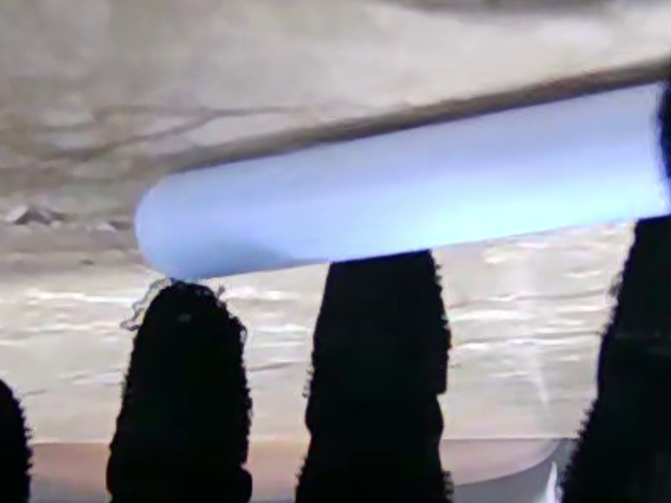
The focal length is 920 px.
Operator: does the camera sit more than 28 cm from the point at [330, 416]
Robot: no
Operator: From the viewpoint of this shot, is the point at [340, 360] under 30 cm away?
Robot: yes
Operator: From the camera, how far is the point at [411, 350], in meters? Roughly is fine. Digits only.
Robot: 0.13
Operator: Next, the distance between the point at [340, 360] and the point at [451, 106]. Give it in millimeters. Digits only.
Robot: 40
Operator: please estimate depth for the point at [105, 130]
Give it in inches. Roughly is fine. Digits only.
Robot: 4
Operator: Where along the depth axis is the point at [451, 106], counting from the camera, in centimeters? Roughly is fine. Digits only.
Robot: 11
